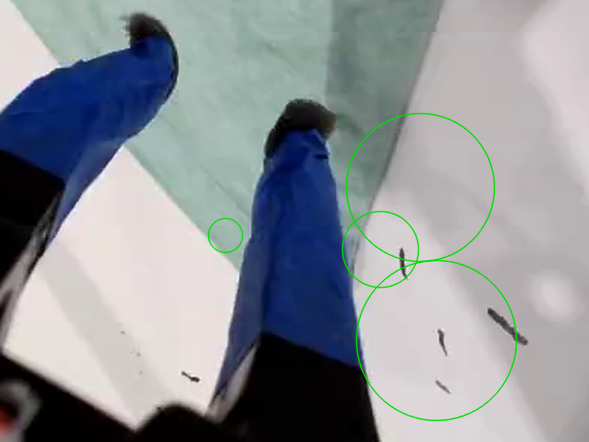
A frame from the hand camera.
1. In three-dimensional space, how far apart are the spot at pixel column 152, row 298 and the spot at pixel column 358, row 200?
13.1cm.
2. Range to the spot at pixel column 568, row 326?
24.2cm.
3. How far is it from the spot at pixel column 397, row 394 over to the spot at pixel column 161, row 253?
12.8cm.
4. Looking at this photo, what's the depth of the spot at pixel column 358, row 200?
27.1cm.
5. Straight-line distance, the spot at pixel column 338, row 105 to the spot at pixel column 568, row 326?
10.6cm.
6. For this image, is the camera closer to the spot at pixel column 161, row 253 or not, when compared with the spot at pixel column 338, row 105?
No.
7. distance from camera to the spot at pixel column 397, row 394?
28.2cm.
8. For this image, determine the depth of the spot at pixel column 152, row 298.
35.5cm.
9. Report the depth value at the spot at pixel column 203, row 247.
32.8cm.
